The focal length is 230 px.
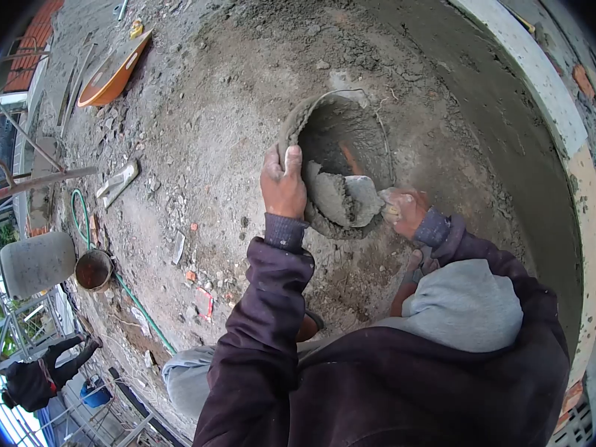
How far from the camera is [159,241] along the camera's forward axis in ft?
2.421

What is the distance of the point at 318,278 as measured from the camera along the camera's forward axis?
0.584m

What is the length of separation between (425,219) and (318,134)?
0.278 meters

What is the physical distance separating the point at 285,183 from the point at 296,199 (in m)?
0.025

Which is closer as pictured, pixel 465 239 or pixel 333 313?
pixel 465 239

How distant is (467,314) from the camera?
0.174 metres

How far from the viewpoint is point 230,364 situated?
0.232 metres

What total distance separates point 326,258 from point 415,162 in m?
0.327

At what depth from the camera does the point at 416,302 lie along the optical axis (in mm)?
253

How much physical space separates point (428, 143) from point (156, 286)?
1.064m

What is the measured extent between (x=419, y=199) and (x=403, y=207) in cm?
3.1

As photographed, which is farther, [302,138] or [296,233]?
[302,138]

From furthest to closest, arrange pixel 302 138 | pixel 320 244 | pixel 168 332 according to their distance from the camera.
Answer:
pixel 168 332 > pixel 320 244 > pixel 302 138

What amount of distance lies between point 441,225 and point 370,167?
207mm

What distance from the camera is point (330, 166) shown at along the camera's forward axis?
49.2 centimetres

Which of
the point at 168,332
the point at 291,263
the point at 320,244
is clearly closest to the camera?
the point at 291,263

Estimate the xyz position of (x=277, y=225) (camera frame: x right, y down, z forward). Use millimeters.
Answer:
(-25, 2, 284)

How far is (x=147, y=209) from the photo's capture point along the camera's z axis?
0.733 metres

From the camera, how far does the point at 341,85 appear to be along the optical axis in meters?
0.493

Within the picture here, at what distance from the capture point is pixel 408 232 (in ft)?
1.103

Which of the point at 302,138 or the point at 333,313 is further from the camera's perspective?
the point at 333,313

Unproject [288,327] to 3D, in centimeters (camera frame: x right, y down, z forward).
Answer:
(-1.3, 14.3, 29.3)

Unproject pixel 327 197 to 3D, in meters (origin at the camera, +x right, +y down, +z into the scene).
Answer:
(0.040, -0.037, 0.319)
